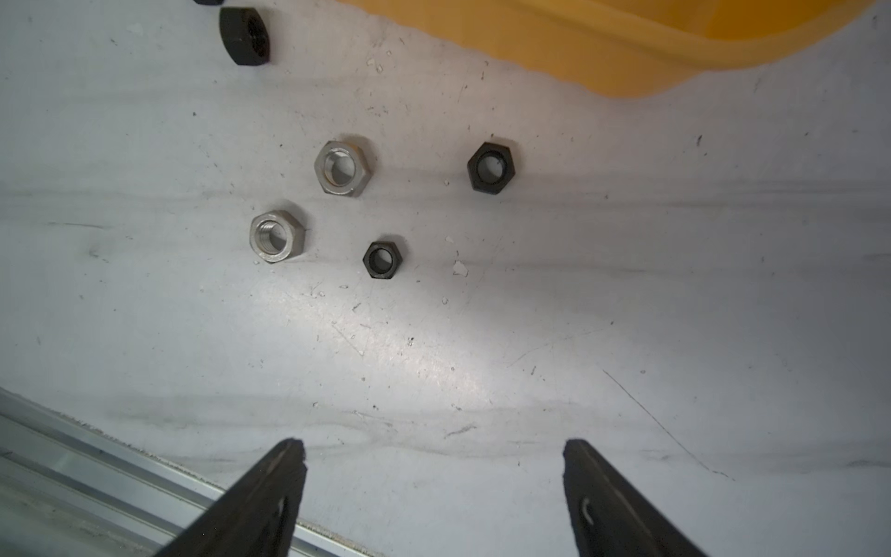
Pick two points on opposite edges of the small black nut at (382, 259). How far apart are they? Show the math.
True span ≈ 2.0 cm
Edge pixels: (372, 277), (392, 242)
Span in pixels = sqrt((392 - 372)^2 + (277 - 242)^2) = 40 px
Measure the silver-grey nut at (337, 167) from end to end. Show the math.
True span ≈ 2.8 cm
Edge pixels: (314, 163), (371, 175)
Span in pixels = sqrt((371 - 314)^2 + (175 - 163)^2) = 58 px
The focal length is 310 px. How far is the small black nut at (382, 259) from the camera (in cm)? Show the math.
Depth = focal length * true span / span in pixels = 310 * 2.0 / 40 = 15.5 cm
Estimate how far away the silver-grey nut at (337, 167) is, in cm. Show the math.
Depth = focal length * true span / span in pixels = 310 * 2.8 / 58 = 15.0 cm
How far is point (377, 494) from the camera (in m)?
0.194
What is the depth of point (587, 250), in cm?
16.2
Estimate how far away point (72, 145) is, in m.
0.171
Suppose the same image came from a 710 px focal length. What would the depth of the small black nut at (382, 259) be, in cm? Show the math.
Depth = focal length * true span / span in pixels = 710 * 2.0 / 40 = 35.5 cm
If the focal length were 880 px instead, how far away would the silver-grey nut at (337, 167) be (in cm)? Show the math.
Depth = focal length * true span / span in pixels = 880 * 2.8 / 58 = 42.5 cm
